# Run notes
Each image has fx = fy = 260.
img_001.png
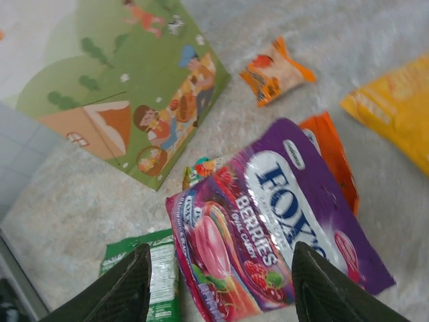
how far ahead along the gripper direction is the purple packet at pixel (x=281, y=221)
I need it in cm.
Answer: Around 7.5 cm.
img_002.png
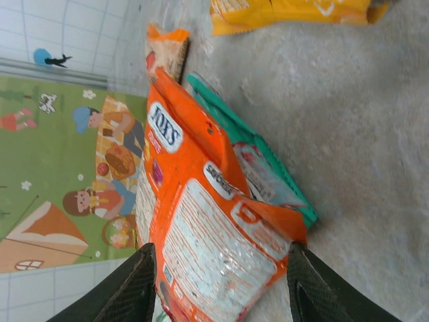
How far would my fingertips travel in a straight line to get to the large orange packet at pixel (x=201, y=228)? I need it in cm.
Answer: Around 3.1 cm.
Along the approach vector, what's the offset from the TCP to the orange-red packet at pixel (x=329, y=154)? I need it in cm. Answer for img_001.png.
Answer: Around 12.6 cm.
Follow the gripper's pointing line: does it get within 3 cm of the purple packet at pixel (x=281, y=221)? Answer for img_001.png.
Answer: No.
